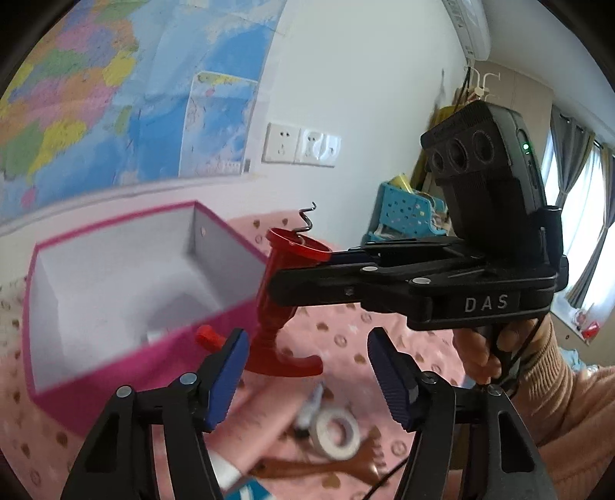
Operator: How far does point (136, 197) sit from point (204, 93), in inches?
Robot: 7.9 inches
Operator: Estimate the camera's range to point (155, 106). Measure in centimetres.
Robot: 23.2 centimetres
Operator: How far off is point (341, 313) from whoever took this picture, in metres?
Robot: 0.386 metres
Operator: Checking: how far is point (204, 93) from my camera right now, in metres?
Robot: 0.275 metres
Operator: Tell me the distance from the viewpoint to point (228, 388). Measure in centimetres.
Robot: 8.2 centimetres
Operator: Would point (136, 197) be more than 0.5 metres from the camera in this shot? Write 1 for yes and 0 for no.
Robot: 0
